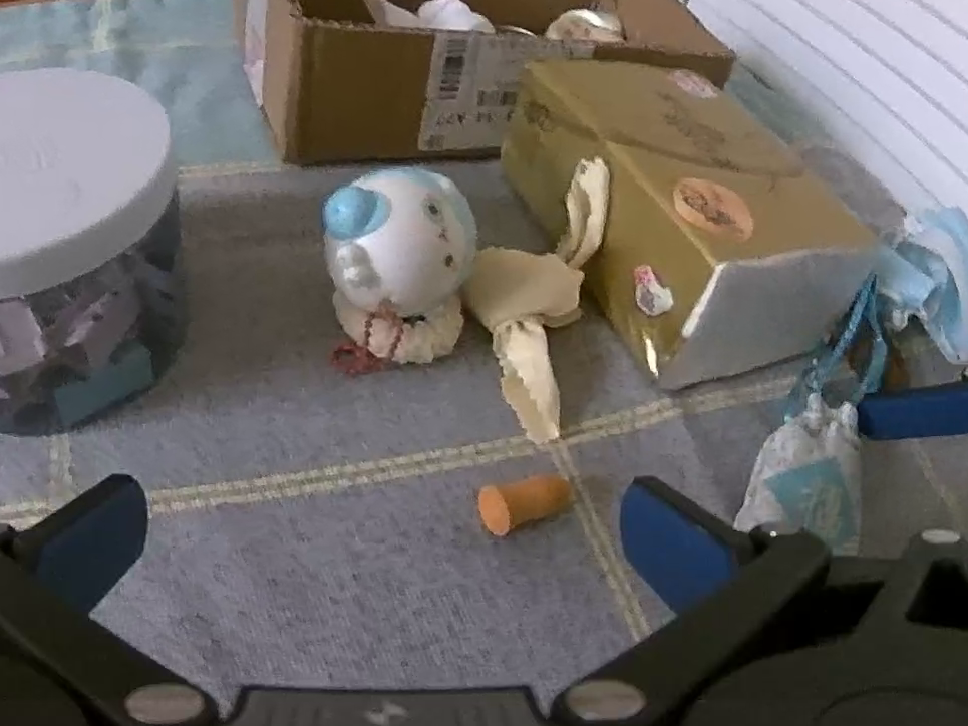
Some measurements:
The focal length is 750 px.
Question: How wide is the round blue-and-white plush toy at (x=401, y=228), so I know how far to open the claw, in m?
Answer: roughly 0.043 metres

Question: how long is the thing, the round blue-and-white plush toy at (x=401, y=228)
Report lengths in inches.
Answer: close to 2.4 inches

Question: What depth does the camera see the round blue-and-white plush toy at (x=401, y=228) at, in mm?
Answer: That's 209 millimetres.

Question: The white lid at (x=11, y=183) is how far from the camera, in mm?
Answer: 177 millimetres, roughly.

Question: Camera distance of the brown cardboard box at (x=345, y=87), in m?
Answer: About 0.288 metres.

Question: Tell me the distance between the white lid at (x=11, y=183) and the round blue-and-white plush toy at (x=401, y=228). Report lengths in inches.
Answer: About 4.2 inches.

